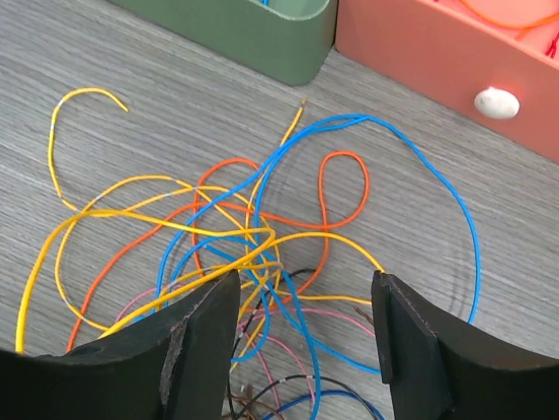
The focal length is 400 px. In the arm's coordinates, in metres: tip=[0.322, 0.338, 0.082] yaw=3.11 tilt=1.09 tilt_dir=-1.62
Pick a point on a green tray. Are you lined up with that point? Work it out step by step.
Green tray: pixel (283, 39)
Going straight down, the gripper lands at: (304, 295)
Gap right in the image ≈ -0.013 m
Gap up in the image ≈ 0.115 m
Image right, in the arm's axes = (cos(yaw), sin(yaw)) = (cos(3.11), sin(3.11)) = (-1.000, 0.032)
Image up, in the arm's axes = (-sin(yaw), cos(yaw)) = (-0.032, -1.000)
Move = gap right × image right + gap up × image up = -0.013 × (-1.000, 0.032) + 0.115 × (-0.032, -1.000) = (0.009, -0.115) m
Target = tip + move = (0.322, 0.338) + (0.009, -0.115) = (0.331, 0.223) m
Length of the move = √(0.009² + (-0.115)²) = 0.115 m
Lined up (within 0.02 m)? 0.115 ≥ 0.02, so no
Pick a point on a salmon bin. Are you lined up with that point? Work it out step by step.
Salmon bin: pixel (469, 50)
Going straight down, the gripper lands at: (304, 295)
Gap right in the image ≈ 0.073 m
Gap up in the image ≈ 0.106 m
Image right, in the arm's axes = (cos(yaw), sin(yaw)) = (cos(3.11), sin(3.11)) = (-1.000, 0.032)
Image up, in the arm's axes = (-sin(yaw), cos(yaw)) = (-0.032, -1.000)
Move = gap right × image right + gap up × image up = 0.073 × (-1.000, 0.032) + 0.106 × (-0.032, -1.000) = (-0.076, -0.104) m
Target = tip + move = (0.322, 0.338) + (-0.076, -0.104) = (0.246, 0.234) m
Length of the move = √((-0.076)² + (-0.104)²) = 0.129 m
Lined up (within 0.02 m)? 0.129 ≥ 0.02, so no
